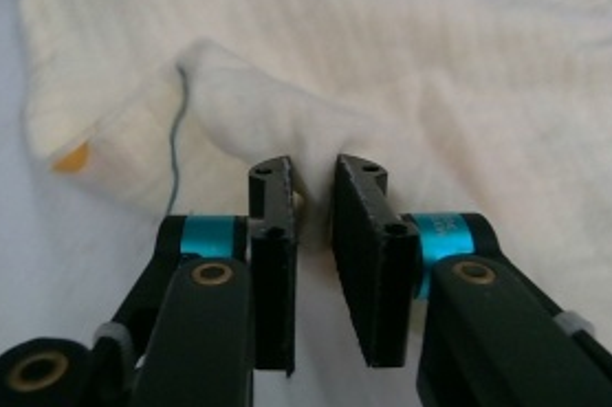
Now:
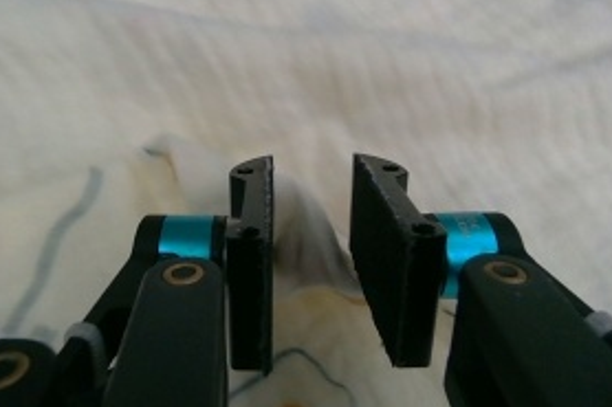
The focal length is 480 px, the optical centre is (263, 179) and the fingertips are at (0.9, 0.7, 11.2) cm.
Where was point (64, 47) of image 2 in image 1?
out of view
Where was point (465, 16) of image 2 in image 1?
out of view
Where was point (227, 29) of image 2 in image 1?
out of view
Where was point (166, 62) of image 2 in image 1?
[297, 11]
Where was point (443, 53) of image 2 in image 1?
[544, 14]
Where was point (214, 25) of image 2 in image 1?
out of view
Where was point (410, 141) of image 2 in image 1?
[507, 90]
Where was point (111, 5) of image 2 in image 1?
out of view
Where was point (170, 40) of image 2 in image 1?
out of view
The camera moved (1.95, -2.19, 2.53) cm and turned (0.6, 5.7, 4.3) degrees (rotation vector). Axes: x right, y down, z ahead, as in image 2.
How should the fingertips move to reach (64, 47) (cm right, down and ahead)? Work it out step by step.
In image 1: out of view, so can't triangulate
Depth ≈ 14.9 cm
Right of the camera = (x - centre x) * depth / focal length = (64 - 263) * 14.9 / 480 = -6.2 cm
Down from the camera = (y - centre y) * depth / focal length = (47 - 179) * 14.9 / 480 = -4.1 cm
Offset = (right, down, depth) - fingertips = (-6.2, -4.1, 14.9) - (0.9, 0.7, 11.2) = (-7.1, -4.8, 3.7) cm
Between the fingers? no
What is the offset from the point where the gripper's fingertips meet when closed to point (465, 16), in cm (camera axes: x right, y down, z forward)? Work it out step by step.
In image 1: out of view, so can't triangulate
Depth ≈ 16.0 cm
Right of the camera = (x - centre x) * depth / focal length = (465 - 263) * 16.0 / 480 = 6.7 cm
Down from the camera = (y - centre y) * depth / focal length = (16 - 179) * 16.0 / 480 = -5.4 cm
Offset = (right, down, depth) - fingertips = (6.7, -5.4, 16.0) - (0.9, 0.7, 11.2) = (5.8, -6.1, 4.8) cm
Between the fingers? no
